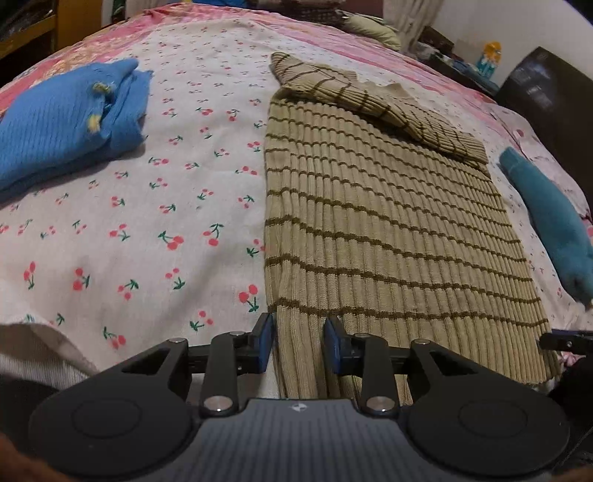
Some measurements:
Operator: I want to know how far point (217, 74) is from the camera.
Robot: around 11.9 inches
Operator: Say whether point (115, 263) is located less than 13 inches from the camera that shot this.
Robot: yes
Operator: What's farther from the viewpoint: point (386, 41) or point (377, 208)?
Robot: point (386, 41)
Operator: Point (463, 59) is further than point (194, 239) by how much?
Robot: around 53.4 inches
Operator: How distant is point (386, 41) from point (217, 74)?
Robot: around 64.9 inches
